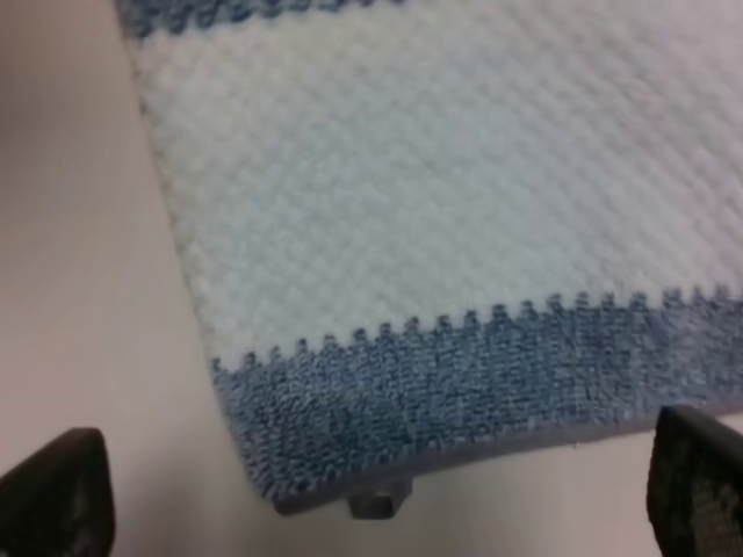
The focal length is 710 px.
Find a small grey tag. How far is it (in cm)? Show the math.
Position in the image: (379, 501)
Endpoints: (351, 512), (409, 495)
Span in pixels = sqrt((409 - 351)^2 + (512 - 495)^2) = 60 px
True span: about 2.0 cm
Distance from the camera = focal length * true span / span in pixels = 710 * 2.0 / 60 = 23.7 cm
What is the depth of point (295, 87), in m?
0.174
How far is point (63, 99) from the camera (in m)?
0.198
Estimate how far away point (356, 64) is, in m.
0.174
